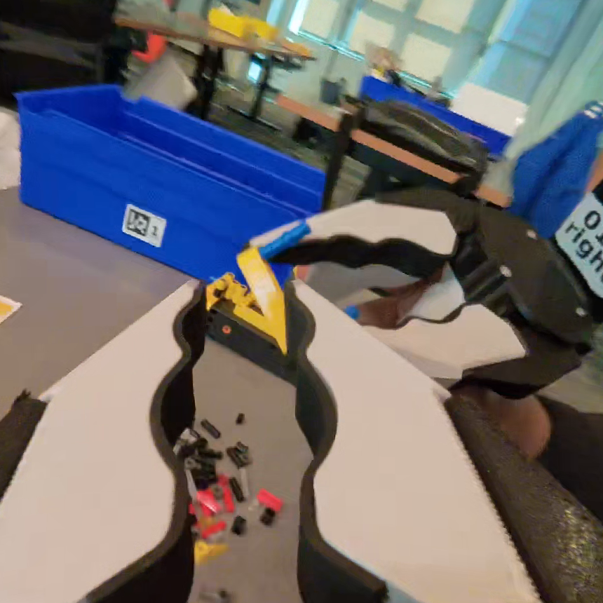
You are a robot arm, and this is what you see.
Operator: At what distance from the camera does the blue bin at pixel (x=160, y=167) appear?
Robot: ~50.8 centimeters.
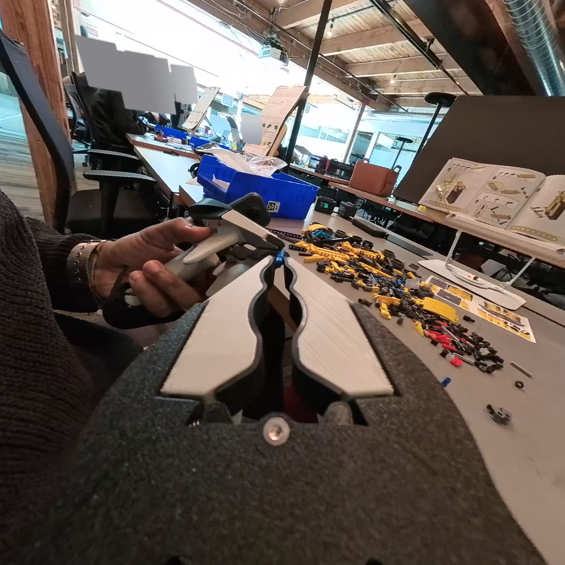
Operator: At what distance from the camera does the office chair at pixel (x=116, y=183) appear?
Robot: ~91.8 centimeters.
